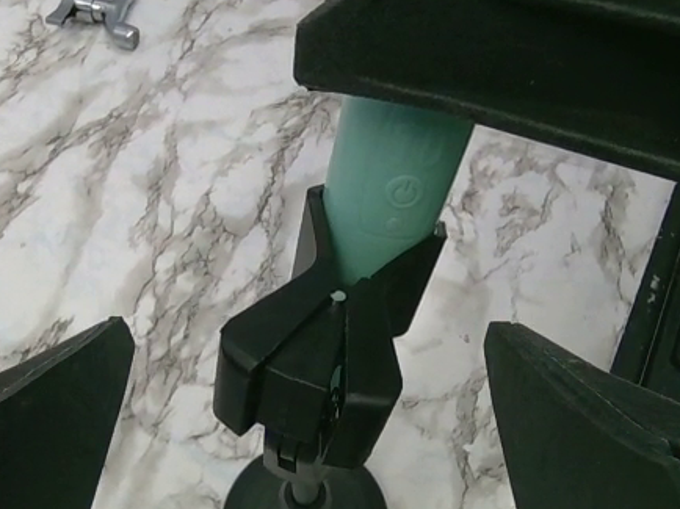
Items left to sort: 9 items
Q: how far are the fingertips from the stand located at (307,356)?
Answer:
The fingertips are 15 millimeters from the stand located at (307,356).
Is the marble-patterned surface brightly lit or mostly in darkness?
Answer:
The marble-patterned surface is brightly lit.
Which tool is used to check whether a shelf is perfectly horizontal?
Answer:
A spirit level
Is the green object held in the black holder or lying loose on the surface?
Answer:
The green object is held in the black holder.
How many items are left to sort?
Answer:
There are 9 items left to sort.
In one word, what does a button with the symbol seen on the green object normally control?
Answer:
Power
